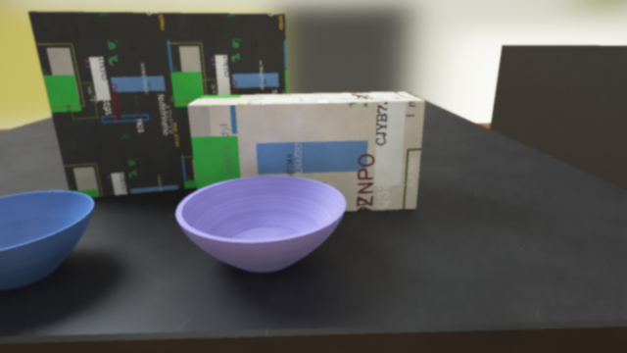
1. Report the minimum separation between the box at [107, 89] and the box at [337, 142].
19mm
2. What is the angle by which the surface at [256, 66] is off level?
90 deg
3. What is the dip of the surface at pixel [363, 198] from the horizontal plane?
90 deg
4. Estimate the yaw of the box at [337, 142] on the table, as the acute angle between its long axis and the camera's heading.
86 deg
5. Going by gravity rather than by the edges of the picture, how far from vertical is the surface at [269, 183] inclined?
22 deg
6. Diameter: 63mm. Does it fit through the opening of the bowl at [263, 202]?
Yep
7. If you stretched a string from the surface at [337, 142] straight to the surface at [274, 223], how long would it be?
73mm
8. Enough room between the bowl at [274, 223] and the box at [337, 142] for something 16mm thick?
Nope
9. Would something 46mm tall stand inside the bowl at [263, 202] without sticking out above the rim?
Nope
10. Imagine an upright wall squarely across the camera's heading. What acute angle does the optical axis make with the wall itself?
71 deg
